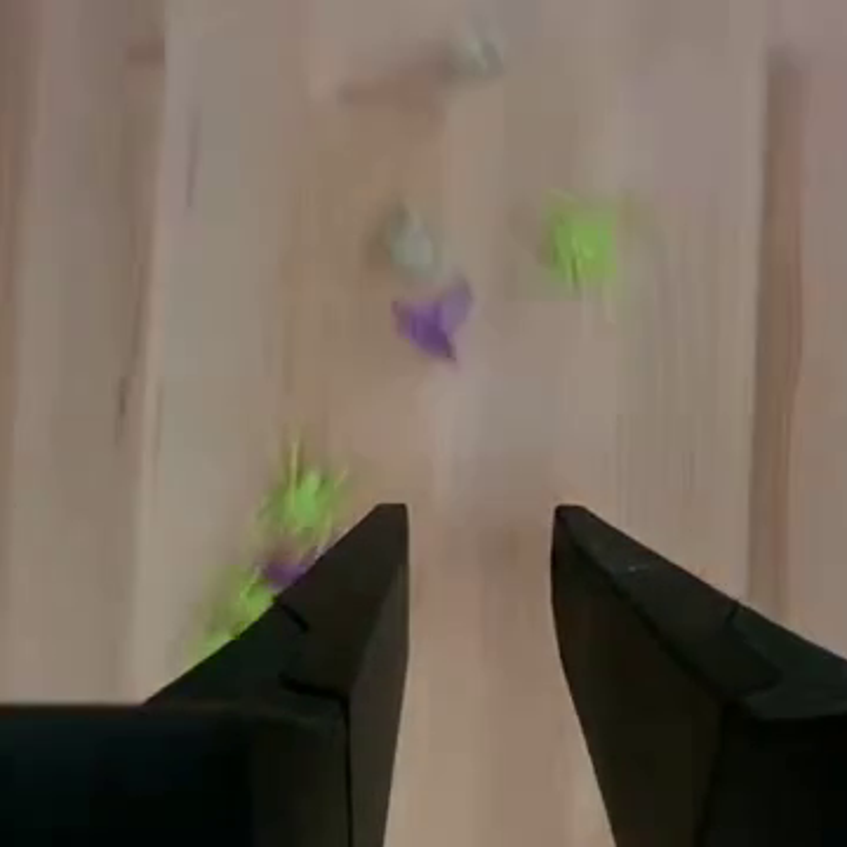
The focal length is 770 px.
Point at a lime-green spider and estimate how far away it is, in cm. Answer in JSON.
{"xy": [582, 222], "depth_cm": 21.3}
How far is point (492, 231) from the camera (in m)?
0.217
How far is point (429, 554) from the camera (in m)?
0.218
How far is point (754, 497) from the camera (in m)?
0.205
